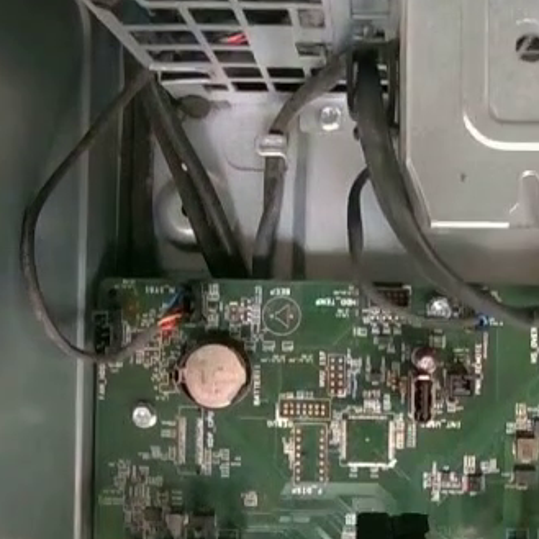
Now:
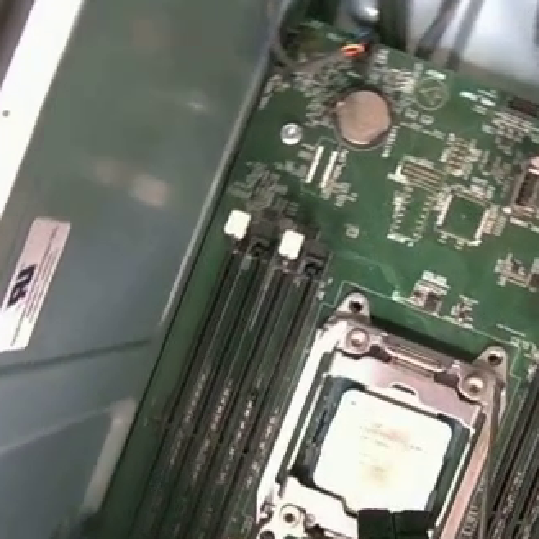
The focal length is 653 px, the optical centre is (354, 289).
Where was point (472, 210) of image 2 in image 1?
[375, 429]
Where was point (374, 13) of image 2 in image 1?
[191, 234]
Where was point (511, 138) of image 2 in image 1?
[389, 332]
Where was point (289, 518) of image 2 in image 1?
out of view
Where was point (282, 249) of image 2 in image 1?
out of view
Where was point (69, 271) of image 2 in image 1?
out of view
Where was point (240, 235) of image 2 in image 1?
out of view
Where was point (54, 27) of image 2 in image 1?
out of view
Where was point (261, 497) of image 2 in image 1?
out of view
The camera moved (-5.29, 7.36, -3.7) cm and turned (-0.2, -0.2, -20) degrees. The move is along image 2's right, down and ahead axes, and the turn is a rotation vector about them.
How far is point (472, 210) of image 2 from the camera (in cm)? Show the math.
In image 1: (375, 429)
Lens distortion: small
Without the rotation = (375, 429) rotated by (0.2, 0.2, 20) degrees = (328, 426)
Parallax in y = 426 − 210 = 216 px
Pixels from centre = 426 − 289 = 137 px
Depth = (focal length × move down − pixels from centre × move ahead) / parallax = (653 × 7.36 − 137 × (-3.7)) / 216 = (4806.08 − (-506.9)) / 216 = 5312.98 / 216 = 24.6 cm
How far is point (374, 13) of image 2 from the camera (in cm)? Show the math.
In image 1: (191, 234)
Lens distortion: small
Without the rotation = (191, 234) rotated by (0.2, 0.2, 20) degrees = (222, 180)
Parallax in y = 180 − 13 = 167 px
Pixels from centre = 180 − 289 = -109 px
Depth = (focal length × move down − pixels from centre × move ahead) / parallax = (653 × 7.36 − (-109) × (-3.7)) / 167 = (4806.08 − 403.3) / 167 = 4402.78 / 167 = 26.4 cm
